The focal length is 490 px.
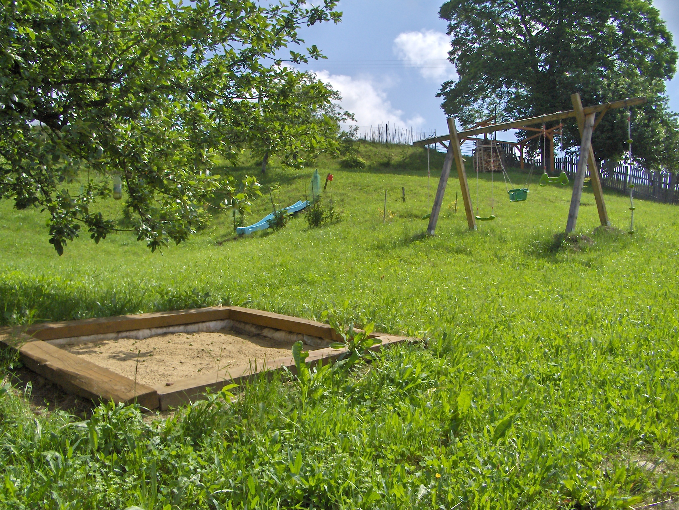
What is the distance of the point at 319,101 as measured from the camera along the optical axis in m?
6.77

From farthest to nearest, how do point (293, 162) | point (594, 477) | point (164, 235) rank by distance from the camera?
point (293, 162), point (164, 235), point (594, 477)

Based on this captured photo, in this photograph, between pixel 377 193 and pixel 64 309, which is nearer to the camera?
pixel 64 309

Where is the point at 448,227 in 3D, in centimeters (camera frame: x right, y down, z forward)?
(269, -66, 1204)

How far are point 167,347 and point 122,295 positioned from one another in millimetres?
1826

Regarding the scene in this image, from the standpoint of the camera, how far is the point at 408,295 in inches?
232

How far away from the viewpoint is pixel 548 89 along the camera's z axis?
32.9m

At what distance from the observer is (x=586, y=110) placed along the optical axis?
32.1 ft

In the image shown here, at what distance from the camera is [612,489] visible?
217 centimetres

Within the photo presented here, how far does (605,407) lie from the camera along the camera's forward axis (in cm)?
295

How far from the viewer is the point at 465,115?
37.6 metres

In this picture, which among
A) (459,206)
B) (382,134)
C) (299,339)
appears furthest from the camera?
(382,134)

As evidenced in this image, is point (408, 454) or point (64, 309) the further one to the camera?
point (64, 309)

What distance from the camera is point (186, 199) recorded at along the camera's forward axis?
5387 millimetres

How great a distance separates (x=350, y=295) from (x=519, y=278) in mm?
2591

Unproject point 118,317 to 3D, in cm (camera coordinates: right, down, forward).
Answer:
(-214, 61, 473)

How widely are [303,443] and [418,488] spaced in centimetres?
60

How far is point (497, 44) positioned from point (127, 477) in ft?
126

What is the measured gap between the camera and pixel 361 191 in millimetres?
23125

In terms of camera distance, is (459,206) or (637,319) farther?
(459,206)

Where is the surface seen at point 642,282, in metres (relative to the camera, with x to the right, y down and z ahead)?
(3.97, 0.36, 6.41)

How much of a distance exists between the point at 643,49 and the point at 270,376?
39141 mm

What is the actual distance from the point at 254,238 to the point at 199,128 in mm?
11567
